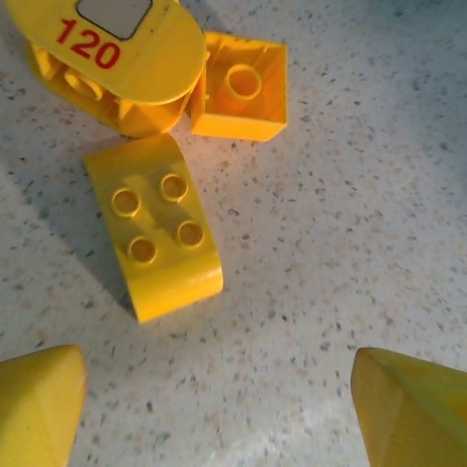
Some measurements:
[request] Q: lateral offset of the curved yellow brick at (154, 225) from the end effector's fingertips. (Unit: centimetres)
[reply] Estimate: 2.1 centimetres to the left.
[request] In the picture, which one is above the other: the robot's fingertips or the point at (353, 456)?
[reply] The robot's fingertips appear above the point at (353, 456) in the picture.
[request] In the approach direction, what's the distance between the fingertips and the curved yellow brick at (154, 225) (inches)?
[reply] The curved yellow brick at (154, 225) is 1.8 inches ahead.
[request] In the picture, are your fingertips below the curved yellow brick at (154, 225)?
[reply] Yes.
